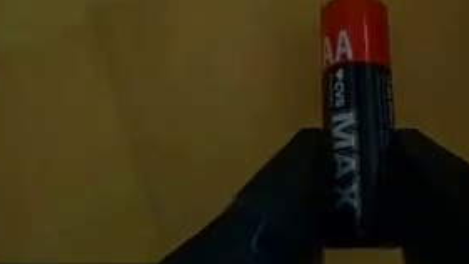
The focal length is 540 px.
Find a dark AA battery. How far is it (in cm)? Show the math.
Position in the image: (356, 64)
Opposite edges: (322, 121), (392, 120)
Size in the image = sqrt((392 - 322)^2 + (121 - 120)^2) = 70 px
True size ≈ 1.3 cm
Depth = focal length * true size / size in the image = 540 * 1.3 / 70 = 10.0 cm
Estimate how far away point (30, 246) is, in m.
0.12
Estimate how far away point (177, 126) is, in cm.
12.1
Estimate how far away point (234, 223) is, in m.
0.07
